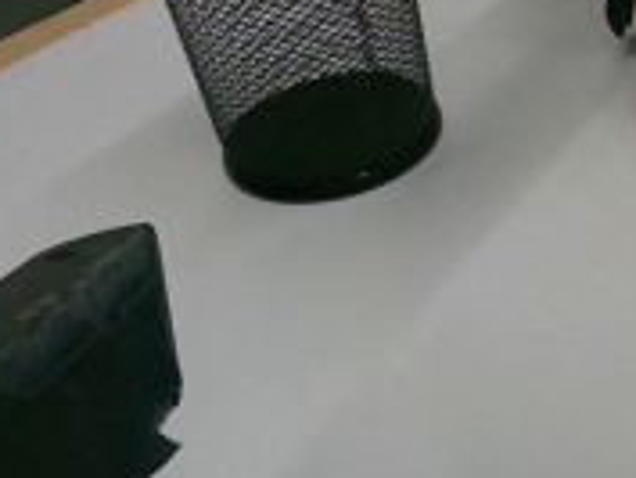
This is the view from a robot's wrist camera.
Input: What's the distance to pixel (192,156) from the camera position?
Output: Around 12.7 inches.
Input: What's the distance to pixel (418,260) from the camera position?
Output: Around 9.4 inches.
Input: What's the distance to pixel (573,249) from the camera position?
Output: Around 8.9 inches.
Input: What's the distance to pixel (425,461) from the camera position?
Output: Around 7.1 inches.
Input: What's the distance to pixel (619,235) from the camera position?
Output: Around 8.8 inches.
